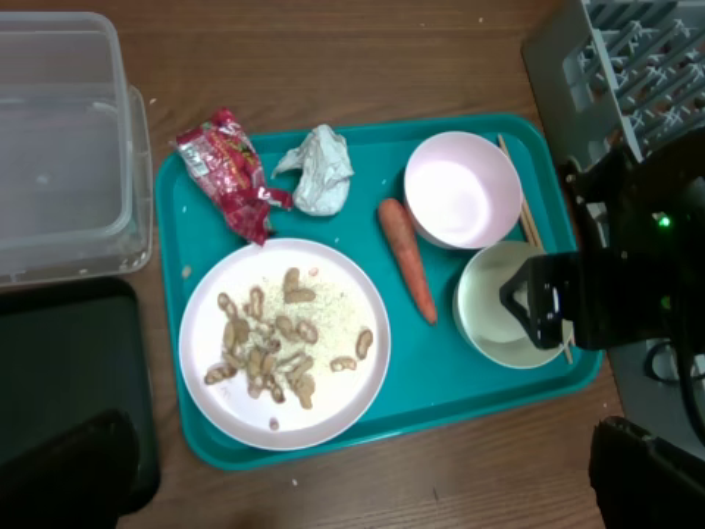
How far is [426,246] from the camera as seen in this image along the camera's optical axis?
0.487 meters

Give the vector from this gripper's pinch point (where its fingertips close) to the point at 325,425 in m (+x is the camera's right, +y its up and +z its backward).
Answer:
(-0.026, -0.110, -0.333)

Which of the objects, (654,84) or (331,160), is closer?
(331,160)

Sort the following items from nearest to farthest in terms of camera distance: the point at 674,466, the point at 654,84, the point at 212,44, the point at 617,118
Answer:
the point at 674,466 < the point at 617,118 < the point at 212,44 < the point at 654,84

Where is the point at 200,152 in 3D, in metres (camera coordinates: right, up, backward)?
(-0.139, 0.103, -0.439)

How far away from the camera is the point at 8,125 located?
0.449 m

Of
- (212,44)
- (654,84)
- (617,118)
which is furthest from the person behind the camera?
(654,84)

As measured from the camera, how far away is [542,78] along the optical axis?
0.538 metres

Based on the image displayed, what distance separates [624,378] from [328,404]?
0.306 metres

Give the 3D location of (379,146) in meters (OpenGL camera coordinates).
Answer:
(0.029, 0.125, -0.505)

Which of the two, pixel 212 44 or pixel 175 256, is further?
pixel 212 44

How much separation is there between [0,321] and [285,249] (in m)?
0.249

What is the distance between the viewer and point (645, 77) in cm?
47.6

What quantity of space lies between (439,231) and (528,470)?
0.250 m

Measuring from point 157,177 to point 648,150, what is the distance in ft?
1.763

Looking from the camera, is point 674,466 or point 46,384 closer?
point 674,466

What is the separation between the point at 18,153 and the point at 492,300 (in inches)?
18.11

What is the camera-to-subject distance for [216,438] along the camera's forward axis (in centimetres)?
41.9

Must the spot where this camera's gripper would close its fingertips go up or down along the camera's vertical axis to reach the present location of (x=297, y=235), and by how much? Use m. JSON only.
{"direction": "up", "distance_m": 0.062}

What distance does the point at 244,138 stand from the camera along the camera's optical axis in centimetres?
45.1

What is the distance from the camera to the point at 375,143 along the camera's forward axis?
505mm

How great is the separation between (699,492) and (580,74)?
20.23 inches

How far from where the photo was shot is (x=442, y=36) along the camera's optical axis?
1.812ft

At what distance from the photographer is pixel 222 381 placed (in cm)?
42.5

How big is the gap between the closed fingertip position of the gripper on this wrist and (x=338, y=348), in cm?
35.1

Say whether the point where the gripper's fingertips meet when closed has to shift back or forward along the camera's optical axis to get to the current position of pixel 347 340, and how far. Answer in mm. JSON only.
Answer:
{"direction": "forward", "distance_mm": 352}

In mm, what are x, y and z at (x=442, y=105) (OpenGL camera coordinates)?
(101, 179, -532)
